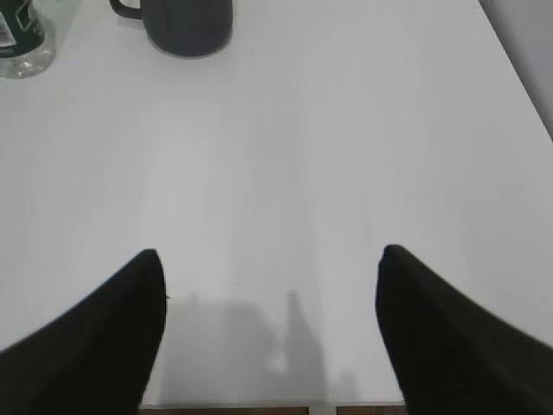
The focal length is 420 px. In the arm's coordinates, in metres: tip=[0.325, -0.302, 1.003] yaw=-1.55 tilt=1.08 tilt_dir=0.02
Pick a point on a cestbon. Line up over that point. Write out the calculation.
Cestbon: pixel (21, 39)
Where the gripper would land: (271, 405)
Gap right in the image ≈ -0.209 m
Gap up in the image ≈ 0.272 m
Image right, in the arm's axes = (cos(yaw), sin(yaw)) = (cos(-1.55), sin(-1.55)) = (0.021, -1.000)
Image up, in the arm's axes = (-sin(yaw), cos(yaw)) = (1.000, 0.021)
Move = gap right × image right + gap up × image up = -0.209 × (0.021, -1.000) + 0.272 × (1.000, 0.021) = (0.268, 0.215) m
Goal = tip + move = (0.325, -0.302) + (0.268, 0.215) = (0.593, -0.087) m
Distance to move = √(0.268² + 0.215²) = 0.344 m
Lined up to begin with (within 0.02 m)? 0.344 ≥ 0.02, so no
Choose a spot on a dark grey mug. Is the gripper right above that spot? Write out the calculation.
Dark grey mug: pixel (186, 24)
Where the gripper would land: (271, 405)
Gap right in the image ≈ -0.074 m
Gap up in the image ≈ 0.300 m
Image right, in the arm's axes = (cos(yaw), sin(yaw)) = (cos(-1.55), sin(-1.55)) = (0.021, -1.000)
Image up, in the arm's axes = (-sin(yaw), cos(yaw)) = (1.000, 0.021)
Move = gap right × image right + gap up × image up = -0.074 × (0.021, -1.000) + 0.300 × (1.000, 0.021) = (0.298, 0.080) m
Goal = tip + move = (0.325, -0.302) + (0.298, 0.080) = (0.623, -0.222) m
Distance to move = √(0.298² + 0.080²) = 0.309 m
Lined up (within 0.02 m)? 0.309 ≥ 0.02, so no
